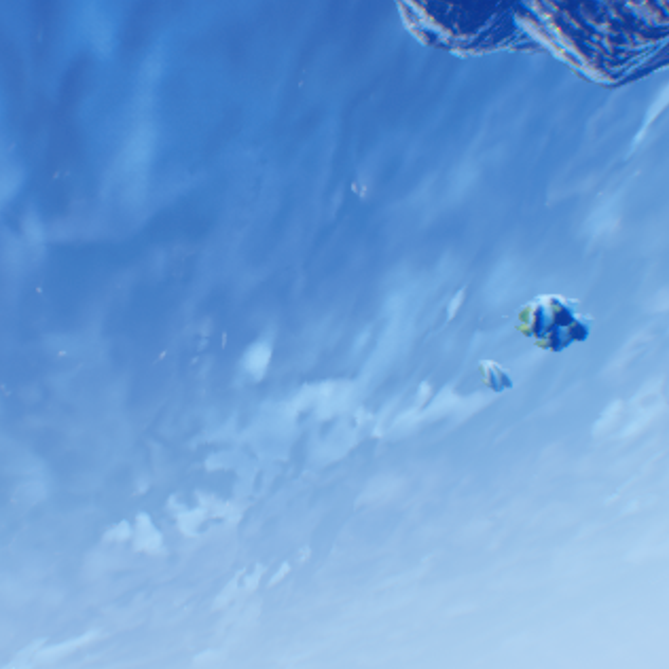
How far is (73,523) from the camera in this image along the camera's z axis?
16.9 metres

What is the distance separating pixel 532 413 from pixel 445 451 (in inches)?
116

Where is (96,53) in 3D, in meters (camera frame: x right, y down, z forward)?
(-3.18, -3.74, 8.39)

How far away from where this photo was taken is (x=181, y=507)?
60.5ft

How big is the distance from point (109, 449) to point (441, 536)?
1664cm

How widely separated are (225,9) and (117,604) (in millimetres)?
19125

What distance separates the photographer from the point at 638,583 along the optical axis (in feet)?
161

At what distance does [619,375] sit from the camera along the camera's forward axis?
2286 cm

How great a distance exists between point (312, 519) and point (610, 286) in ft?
36.7

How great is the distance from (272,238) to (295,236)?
0.47 m

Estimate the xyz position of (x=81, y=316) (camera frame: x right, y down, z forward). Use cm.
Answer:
(-463, -33, 1177)

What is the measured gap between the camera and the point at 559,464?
26904 millimetres

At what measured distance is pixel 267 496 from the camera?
19.9 metres

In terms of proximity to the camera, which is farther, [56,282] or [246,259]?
[246,259]

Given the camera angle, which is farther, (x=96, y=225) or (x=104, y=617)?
(x=104, y=617)

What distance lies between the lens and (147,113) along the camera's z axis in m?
9.35

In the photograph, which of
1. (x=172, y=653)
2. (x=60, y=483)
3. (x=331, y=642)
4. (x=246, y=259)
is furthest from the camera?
(x=331, y=642)

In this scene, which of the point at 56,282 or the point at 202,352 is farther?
the point at 202,352

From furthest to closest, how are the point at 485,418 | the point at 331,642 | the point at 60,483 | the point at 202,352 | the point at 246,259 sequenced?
the point at 331,642
the point at 485,418
the point at 60,483
the point at 202,352
the point at 246,259

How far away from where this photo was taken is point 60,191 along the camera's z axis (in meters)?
9.69

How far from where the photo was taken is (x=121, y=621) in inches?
894

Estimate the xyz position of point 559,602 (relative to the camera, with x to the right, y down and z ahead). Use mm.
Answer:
(13085, 15965, 45001)

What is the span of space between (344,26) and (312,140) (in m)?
1.91
